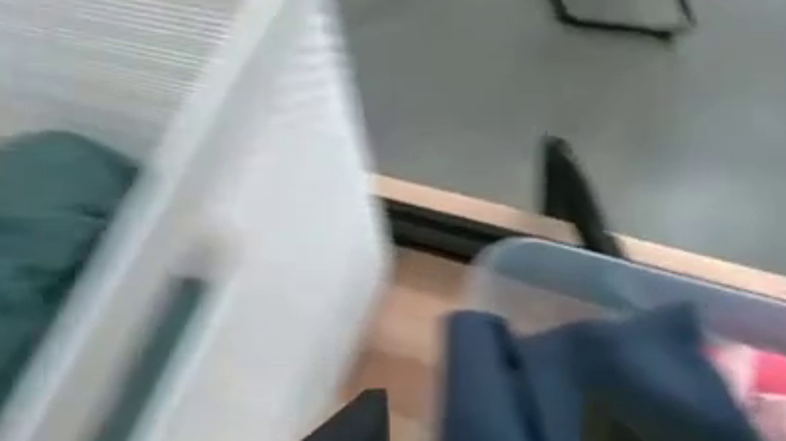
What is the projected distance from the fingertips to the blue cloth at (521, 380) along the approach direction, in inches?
6 in
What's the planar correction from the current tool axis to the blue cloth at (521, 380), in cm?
Right: 3 cm, then down: 8 cm
